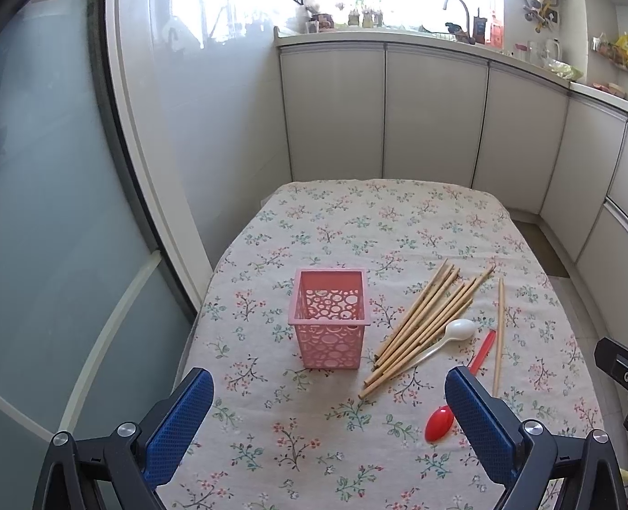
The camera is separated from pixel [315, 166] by 1.181 m.
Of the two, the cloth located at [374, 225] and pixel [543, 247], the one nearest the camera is the cloth located at [374, 225].
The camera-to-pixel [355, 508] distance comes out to 0.184 m.
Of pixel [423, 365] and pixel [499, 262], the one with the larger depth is pixel [499, 262].
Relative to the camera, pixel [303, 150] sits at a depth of 1.143 m.
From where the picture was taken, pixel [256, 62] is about 0.740 m away.
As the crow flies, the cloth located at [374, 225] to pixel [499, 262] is 0.260 m.
